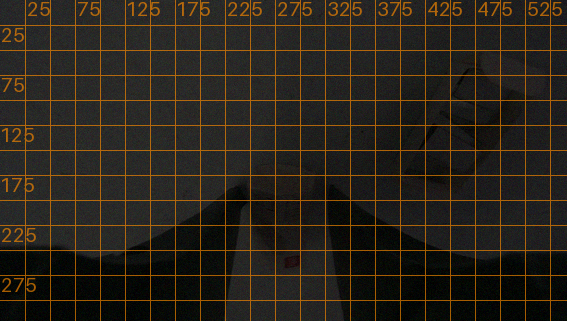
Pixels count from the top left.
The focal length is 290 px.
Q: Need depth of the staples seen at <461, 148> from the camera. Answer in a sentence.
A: That's 5.0 inches.
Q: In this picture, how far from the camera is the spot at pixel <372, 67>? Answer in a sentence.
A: I'd say 4.7 inches.
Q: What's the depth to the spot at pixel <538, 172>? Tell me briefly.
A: 5.8 inches.
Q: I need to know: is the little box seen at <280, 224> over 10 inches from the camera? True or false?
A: false
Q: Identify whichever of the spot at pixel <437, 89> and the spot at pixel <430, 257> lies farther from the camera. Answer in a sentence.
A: The spot at pixel <437, 89>, it's more distant.
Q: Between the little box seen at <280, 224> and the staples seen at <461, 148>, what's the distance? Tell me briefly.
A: Best guess: 3.4 inches.
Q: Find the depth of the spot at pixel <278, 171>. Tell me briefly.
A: 5.4 inches.
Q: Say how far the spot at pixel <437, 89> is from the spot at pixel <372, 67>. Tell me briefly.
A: Somewhere around 1.2 inches.
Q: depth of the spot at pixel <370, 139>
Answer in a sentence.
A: I'd say 5.4 inches.
